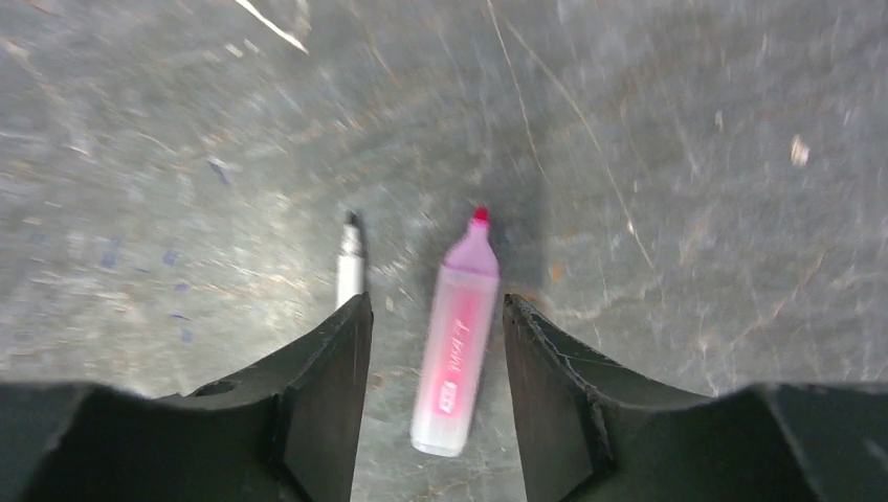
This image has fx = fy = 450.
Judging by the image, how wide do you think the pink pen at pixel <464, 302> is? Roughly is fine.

Approx. 23 mm

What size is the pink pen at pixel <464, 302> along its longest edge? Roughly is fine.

Approx. 103 mm

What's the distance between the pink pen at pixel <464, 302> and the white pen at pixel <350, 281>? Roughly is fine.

Approx. 47 mm

